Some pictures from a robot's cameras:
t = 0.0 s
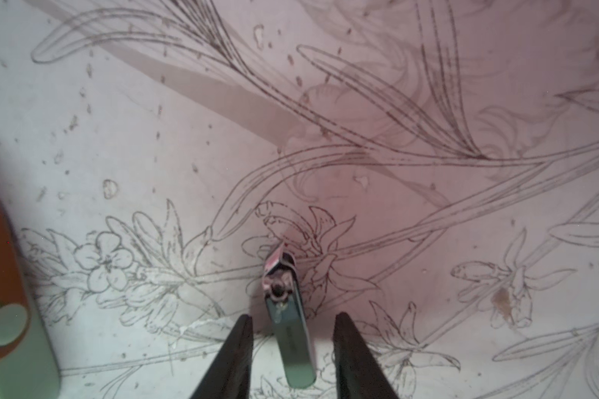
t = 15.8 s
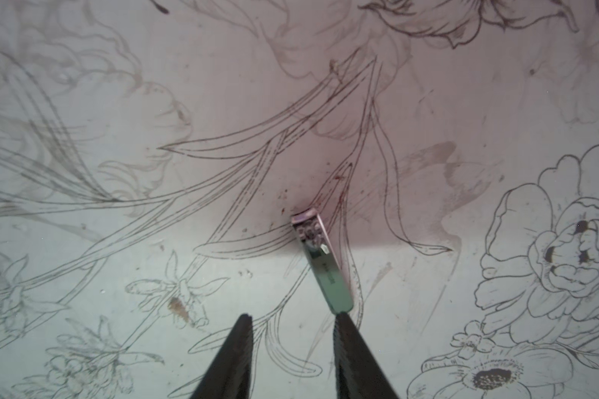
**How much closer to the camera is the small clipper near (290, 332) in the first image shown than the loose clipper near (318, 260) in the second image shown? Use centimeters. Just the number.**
2.9

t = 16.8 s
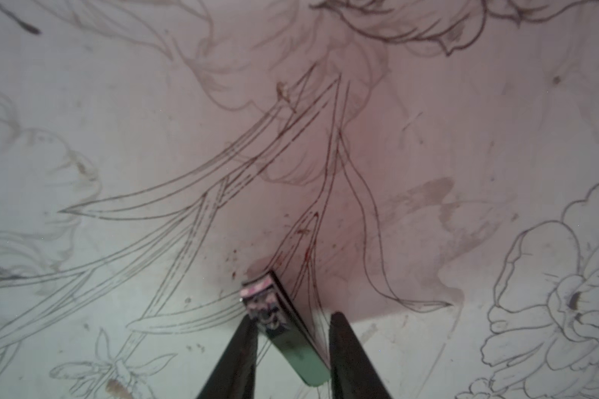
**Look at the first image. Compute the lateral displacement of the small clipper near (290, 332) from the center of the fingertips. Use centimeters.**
left: 0.2

